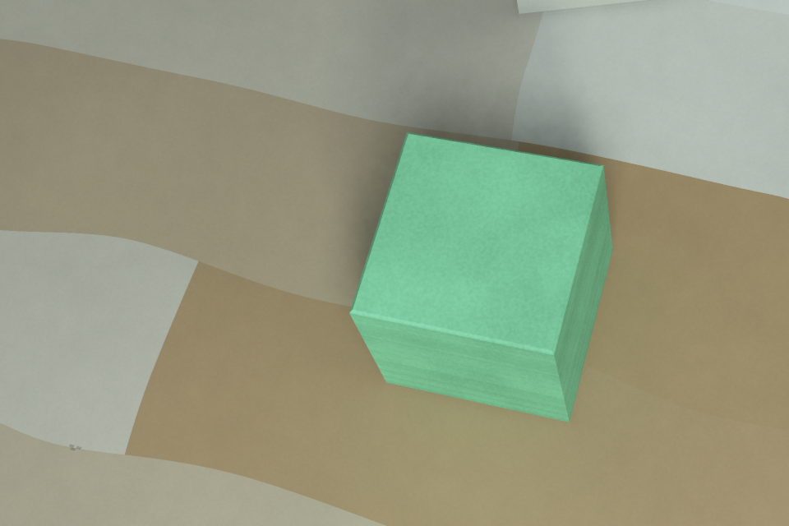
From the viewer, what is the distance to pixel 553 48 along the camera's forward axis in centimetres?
40.6

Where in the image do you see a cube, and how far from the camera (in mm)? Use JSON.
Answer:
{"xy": [486, 274], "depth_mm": 329}

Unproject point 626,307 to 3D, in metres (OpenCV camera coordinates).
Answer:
(0.058, 0.011, 0.371)

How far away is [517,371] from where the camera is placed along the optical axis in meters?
0.34

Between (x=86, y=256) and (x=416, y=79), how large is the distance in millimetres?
102

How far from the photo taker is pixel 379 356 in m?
0.35

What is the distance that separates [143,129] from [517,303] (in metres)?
0.14

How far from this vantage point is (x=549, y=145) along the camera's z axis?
394 millimetres

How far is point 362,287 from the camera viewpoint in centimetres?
33.4

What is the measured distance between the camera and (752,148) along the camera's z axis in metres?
0.38

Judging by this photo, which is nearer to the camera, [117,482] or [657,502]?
[657,502]

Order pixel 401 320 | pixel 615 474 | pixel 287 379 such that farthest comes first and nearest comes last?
pixel 287 379
pixel 615 474
pixel 401 320

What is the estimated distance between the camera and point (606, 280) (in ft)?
1.23

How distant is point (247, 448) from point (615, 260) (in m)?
0.10

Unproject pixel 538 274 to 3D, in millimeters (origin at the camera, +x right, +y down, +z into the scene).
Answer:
(32, 3, 327)

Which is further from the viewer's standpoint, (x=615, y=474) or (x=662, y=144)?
(x=662, y=144)

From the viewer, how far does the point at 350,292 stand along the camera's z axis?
38.6 cm

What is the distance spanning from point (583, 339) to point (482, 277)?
42 millimetres
